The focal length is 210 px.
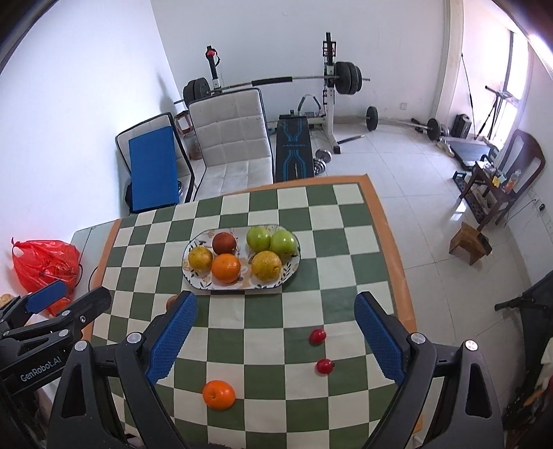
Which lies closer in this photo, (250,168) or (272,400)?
(272,400)

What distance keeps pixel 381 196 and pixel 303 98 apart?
1.213 m

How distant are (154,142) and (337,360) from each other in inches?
48.63

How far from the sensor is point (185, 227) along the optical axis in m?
0.573

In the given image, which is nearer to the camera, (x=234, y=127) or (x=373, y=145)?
(x=234, y=127)

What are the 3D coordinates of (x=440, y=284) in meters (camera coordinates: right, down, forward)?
(1.078, 0.325, 1.044)

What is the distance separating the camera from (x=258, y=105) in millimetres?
944

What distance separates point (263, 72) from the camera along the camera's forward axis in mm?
1603

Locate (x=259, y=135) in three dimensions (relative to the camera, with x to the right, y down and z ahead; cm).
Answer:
(-8.3, -54.4, 107.6)

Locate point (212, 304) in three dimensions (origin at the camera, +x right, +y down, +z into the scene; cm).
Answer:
(-13.8, 15.5, 44.2)

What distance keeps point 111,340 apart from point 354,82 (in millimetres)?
2112

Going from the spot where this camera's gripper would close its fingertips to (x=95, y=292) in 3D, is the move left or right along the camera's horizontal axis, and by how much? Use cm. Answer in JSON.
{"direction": "left", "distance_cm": 13.4}

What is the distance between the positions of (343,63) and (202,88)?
1203 mm

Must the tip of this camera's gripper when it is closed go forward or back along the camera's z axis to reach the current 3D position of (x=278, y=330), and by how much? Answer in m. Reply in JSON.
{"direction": "forward", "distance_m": 0.268}

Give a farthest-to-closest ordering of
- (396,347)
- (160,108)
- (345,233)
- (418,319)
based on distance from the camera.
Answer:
(160,108)
(418,319)
(345,233)
(396,347)

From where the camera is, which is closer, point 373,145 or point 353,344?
point 353,344

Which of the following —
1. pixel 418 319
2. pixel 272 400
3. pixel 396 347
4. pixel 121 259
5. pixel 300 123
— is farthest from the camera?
pixel 300 123

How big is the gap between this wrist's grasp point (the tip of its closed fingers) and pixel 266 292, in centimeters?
32.9

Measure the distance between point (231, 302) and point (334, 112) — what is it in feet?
7.739

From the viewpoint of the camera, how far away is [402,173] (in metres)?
1.613

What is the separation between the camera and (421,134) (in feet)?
6.562

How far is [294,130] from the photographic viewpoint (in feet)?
5.728

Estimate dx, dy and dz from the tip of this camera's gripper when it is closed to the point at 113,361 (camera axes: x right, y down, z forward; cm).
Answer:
(-6.7, 1.5, -7.3)

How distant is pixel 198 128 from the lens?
1.022 meters

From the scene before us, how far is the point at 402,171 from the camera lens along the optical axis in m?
1.628

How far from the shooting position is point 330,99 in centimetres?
165.7

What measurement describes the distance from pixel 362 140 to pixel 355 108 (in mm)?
469
